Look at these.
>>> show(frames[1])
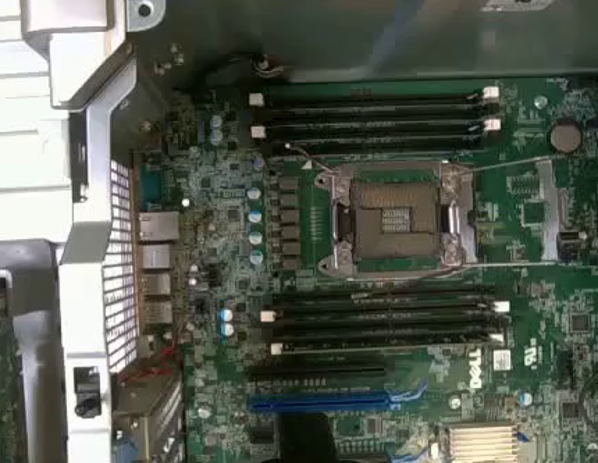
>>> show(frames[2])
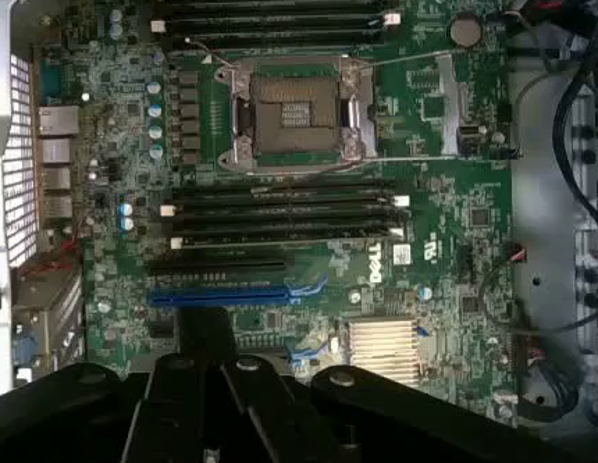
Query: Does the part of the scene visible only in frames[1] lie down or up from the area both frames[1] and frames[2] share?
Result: Up.
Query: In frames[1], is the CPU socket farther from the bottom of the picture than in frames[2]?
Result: No.
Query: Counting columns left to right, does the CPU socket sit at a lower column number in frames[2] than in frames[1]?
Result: Yes.
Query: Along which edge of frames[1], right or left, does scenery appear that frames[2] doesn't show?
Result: Left.
